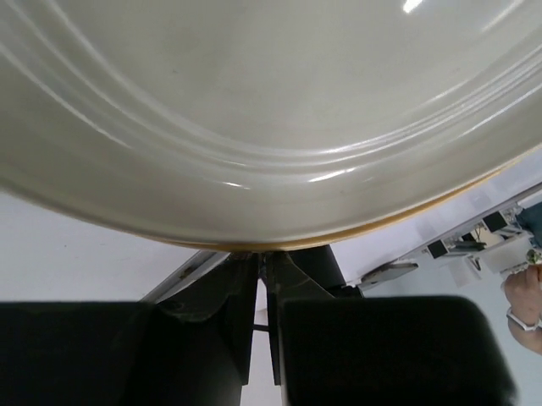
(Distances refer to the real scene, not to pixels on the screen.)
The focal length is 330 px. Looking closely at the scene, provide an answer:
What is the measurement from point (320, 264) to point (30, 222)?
0.698ft

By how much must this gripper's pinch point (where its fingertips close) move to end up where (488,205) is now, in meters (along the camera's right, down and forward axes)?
(0.371, -0.019, 0.409)

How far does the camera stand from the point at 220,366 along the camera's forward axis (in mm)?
62

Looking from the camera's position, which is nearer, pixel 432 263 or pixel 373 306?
pixel 373 306

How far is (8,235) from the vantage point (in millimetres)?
182

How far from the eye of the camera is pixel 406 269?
747 mm

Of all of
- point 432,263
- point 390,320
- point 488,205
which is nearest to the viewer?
point 390,320

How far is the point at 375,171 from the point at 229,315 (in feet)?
0.318

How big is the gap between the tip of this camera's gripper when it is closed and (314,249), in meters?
0.159

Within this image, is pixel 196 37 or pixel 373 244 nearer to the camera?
pixel 196 37

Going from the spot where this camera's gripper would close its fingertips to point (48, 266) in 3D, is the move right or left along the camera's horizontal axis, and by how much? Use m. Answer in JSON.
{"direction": "left", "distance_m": 0.152}

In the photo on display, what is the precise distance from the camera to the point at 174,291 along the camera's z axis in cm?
38.4

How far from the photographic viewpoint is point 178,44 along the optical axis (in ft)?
0.313

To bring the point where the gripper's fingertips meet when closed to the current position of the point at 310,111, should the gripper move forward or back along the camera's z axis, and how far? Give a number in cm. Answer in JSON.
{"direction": "back", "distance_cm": 2.7}

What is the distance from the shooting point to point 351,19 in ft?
0.329

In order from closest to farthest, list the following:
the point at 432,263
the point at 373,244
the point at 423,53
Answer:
1. the point at 423,53
2. the point at 373,244
3. the point at 432,263

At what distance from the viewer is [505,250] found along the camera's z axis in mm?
774

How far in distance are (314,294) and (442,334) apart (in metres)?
0.052

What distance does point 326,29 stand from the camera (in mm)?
100

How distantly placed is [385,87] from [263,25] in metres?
0.053

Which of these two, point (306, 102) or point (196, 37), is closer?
point (196, 37)

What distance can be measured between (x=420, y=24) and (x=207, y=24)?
69 mm

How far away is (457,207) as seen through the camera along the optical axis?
0.489 metres

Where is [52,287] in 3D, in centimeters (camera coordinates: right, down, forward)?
(-17.7, 6.4, 26.4)

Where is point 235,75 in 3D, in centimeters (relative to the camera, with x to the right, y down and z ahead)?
(-1.2, -4.2, 10.6)

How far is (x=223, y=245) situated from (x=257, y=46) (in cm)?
7.1

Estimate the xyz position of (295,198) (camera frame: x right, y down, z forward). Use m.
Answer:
(0.010, -0.004, 0.140)
